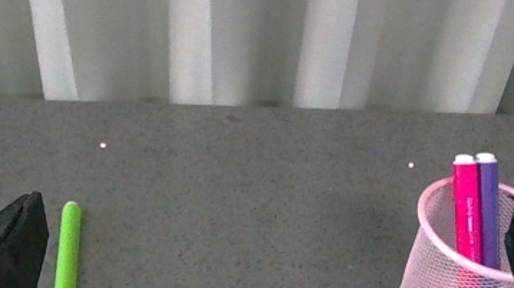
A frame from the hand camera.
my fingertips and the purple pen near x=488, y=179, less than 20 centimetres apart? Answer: No.
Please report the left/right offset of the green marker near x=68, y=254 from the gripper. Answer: From here, 12.6 centimetres left.
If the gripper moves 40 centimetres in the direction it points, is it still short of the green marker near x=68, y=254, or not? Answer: No.
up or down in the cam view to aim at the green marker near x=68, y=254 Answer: The gripper should go down.
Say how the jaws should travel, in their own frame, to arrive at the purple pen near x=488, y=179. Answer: Go 15.4 centimetres right, 14.6 centimetres down and 19.6 centimetres forward.
